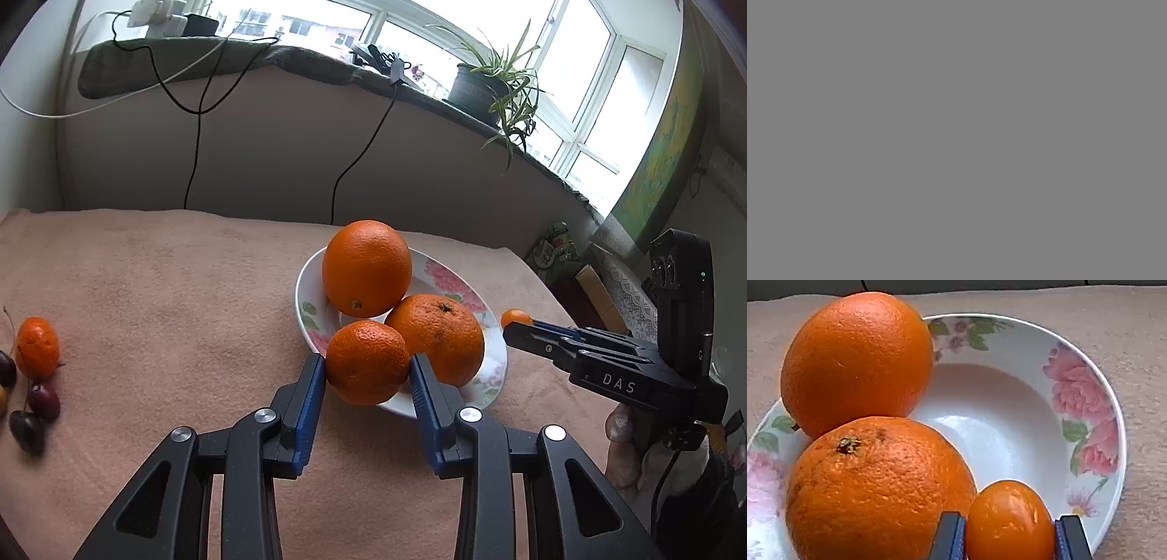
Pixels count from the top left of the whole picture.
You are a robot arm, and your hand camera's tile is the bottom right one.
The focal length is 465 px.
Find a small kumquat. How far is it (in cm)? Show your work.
Location: (1008, 531)
Edge pixels: (965, 533), (1054, 533)
Size in pixels = 1054 - 965 = 89 px
Real size: about 2.2 cm
Depth = focal length * real size / size in pixels = 465 * 2.2 / 89 = 11.5 cm
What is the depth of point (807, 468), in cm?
15.2
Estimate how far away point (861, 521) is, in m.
0.136
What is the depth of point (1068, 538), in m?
0.107
